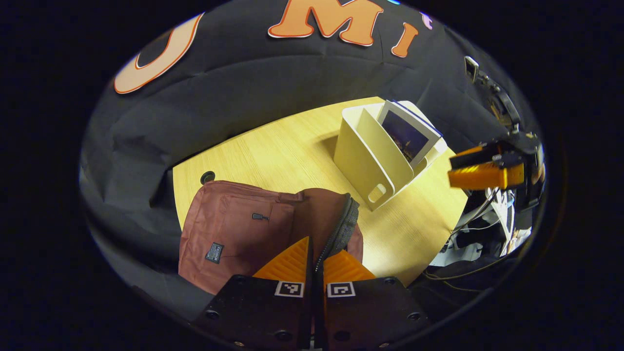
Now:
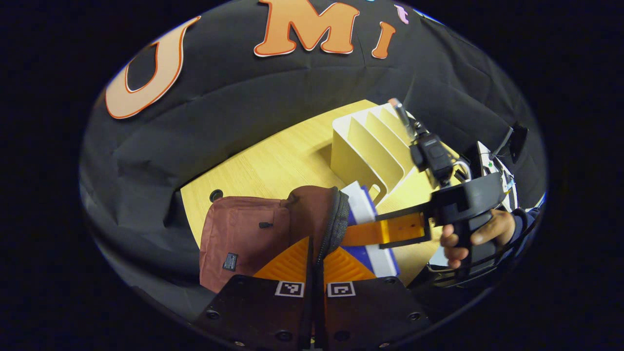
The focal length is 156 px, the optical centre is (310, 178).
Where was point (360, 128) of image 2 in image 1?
[371, 121]
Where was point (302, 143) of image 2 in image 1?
[306, 131]
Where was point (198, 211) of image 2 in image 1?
[187, 192]
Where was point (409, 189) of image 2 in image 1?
[414, 193]
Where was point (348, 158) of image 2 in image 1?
[354, 152]
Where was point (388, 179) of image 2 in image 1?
[395, 180]
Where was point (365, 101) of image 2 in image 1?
[377, 98]
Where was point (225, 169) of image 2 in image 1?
[221, 151]
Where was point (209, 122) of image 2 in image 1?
[211, 100]
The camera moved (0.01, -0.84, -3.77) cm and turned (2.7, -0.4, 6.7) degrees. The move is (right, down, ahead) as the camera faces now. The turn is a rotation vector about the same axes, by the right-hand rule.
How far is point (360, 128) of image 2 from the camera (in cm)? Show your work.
Same point in image 1: (371, 121)
Lens distortion: too large to triangulate
Estimated depth ≈ 41.1 cm
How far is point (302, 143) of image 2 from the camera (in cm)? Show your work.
Same point in image 1: (306, 131)
Lens distortion: too large to triangulate
Estimated depth ≈ 60.7 cm
